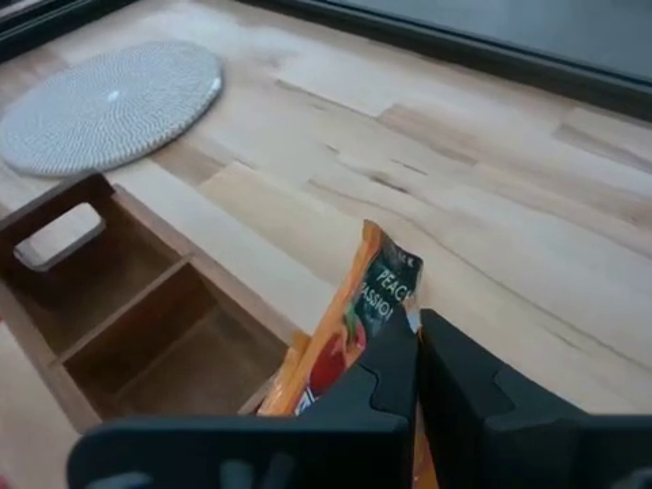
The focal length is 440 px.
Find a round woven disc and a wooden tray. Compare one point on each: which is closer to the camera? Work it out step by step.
Round woven disc: at (116, 106), depth: about 37.9 cm
Wooden tray: at (148, 334), depth: about 20.3 cm
Compare the depths: 20.3 < 37.9
Closer to the camera: wooden tray
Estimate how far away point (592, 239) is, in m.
0.243
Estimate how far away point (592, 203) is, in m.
0.259
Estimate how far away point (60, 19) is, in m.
0.514
